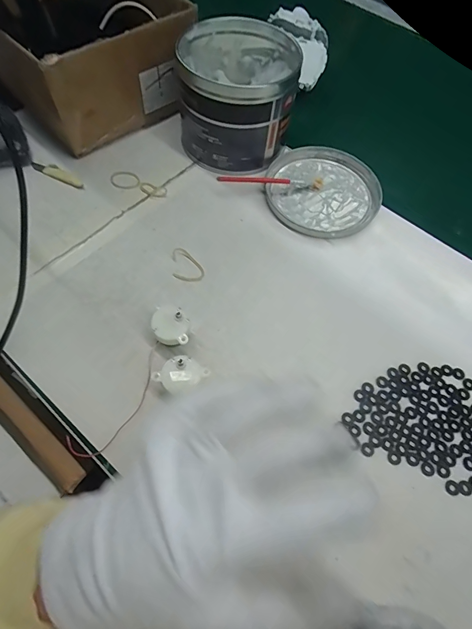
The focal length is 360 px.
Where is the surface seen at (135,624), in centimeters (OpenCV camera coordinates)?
(-4.5, 13.9, 16.3)

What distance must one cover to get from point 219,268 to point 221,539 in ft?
0.831

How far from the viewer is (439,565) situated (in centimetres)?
25.4

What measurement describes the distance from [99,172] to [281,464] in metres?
0.380

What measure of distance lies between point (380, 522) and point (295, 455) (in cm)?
15.2

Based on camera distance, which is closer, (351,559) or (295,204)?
(351,559)

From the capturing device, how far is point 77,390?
298 mm

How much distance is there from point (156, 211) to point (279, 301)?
167 mm

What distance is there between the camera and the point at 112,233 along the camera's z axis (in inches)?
14.78

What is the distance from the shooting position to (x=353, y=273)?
37.5 cm

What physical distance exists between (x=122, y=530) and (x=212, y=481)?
5.4 cm

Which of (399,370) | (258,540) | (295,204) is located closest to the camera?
(258,540)

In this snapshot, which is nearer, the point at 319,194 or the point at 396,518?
the point at 396,518

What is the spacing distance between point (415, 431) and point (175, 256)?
0.269 m

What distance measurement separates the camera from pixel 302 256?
1.236ft

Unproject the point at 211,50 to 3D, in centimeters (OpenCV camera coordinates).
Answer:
(-2.8, -30.3, 41.5)

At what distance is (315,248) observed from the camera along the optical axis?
38.4 centimetres

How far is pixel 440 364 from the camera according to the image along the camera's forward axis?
32.8cm

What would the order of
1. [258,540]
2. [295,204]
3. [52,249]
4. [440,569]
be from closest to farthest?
[258,540], [440,569], [52,249], [295,204]

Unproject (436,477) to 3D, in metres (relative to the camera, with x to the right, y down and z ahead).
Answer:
(0.156, 0.128, 0.283)

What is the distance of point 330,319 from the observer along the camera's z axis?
1.148ft

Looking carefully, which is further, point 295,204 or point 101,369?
point 295,204

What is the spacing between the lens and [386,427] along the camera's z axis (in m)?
0.299
